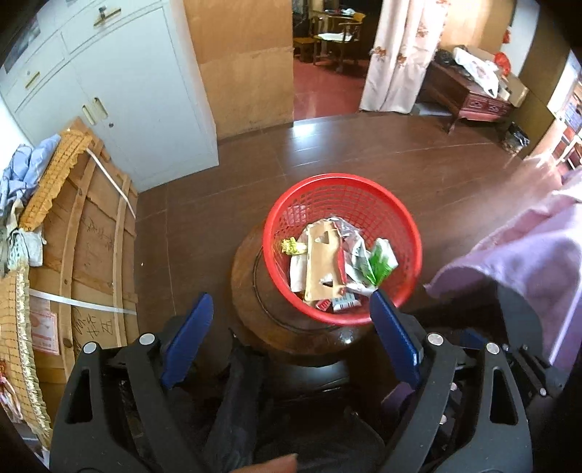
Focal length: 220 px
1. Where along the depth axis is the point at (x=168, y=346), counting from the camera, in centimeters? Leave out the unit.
6.7
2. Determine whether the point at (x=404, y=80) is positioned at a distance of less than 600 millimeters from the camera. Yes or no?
No.
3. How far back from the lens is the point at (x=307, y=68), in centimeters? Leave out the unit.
200.5
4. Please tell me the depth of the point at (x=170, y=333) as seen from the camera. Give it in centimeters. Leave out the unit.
7.4
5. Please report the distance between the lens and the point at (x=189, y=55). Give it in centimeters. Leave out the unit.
64.7
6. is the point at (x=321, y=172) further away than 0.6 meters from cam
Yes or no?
Yes.
